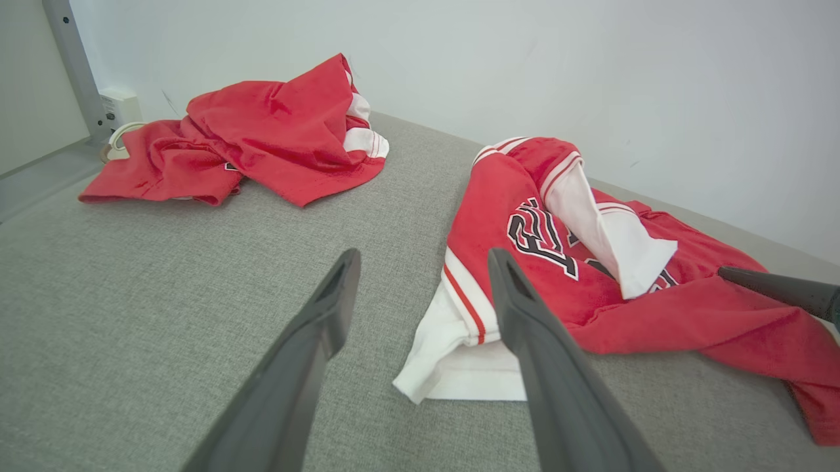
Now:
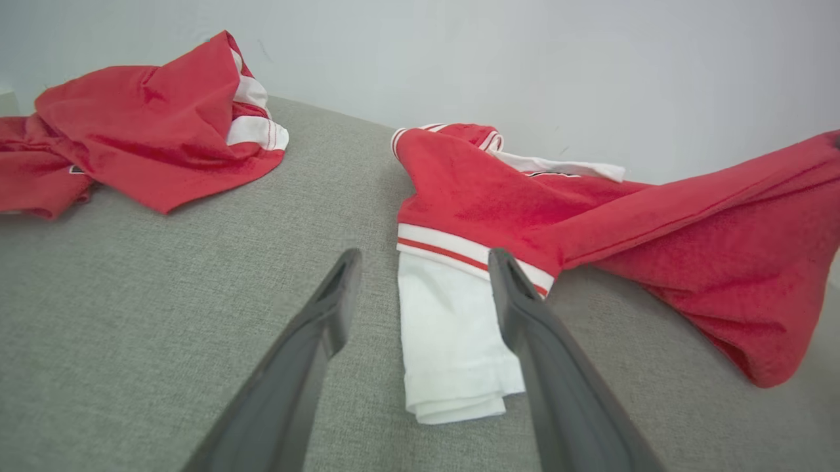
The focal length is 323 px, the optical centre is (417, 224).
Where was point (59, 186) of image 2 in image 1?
[222, 179]
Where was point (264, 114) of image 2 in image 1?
[367, 126]
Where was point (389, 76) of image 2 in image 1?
[464, 90]
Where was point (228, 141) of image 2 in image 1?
[345, 149]
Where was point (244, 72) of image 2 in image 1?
[352, 89]
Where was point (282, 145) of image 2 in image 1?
[383, 154]
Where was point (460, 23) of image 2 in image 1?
[537, 41]
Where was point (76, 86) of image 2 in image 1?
[218, 97]
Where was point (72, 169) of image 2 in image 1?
[226, 166]
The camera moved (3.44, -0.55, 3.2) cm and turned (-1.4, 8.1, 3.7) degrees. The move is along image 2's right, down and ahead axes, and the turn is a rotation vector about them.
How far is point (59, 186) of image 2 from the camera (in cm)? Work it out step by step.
Same point in image 1: (222, 179)
Lens distortion: too large to triangulate
Depth: about 18.2 cm
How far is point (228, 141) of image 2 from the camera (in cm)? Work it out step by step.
Same point in image 1: (345, 149)
Lens distortion: small
Corrected for the turn = (345, 149) rotated by (1.4, -8.1, -3.7) degrees = (289, 144)
Disparity in x = 289 - 228 = 61 px
Pixels from centre = 289 - 417 = -128 px
Depth = (focal length * move right - pixels from centre * move ahead) / disparity = (323 * 3.44 - (-128) * 3.2) / 61 = (1111.12 - (-409.6)) / 61 = 1520.72 / 61 = 24.9 cm
